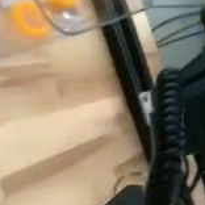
Of the point at column 133, row 98 and the point at column 175, row 164, which sits deeper in the scene?
Answer:
the point at column 133, row 98
Of the point at column 80, row 9 and the point at column 187, row 128, which sits deeper in the scene?
Answer:
the point at column 80, row 9
Of the point at column 82, row 7 and the point at column 87, row 134, which sits deeper in the scene?
Answer:
the point at column 82, row 7
please estimate depth for the point at column 133, row 164
Report lengths in mm.
Answer:
roughly 588 millimetres
how far is it the point at column 87, row 134 to the point at column 175, row 164
Report lengths in mm.
Answer:
roughly 393 millimetres
how far the point at column 187, row 128 from the point at column 80, row 9
Report lengths in mm.
Answer:
roughly 458 millimetres
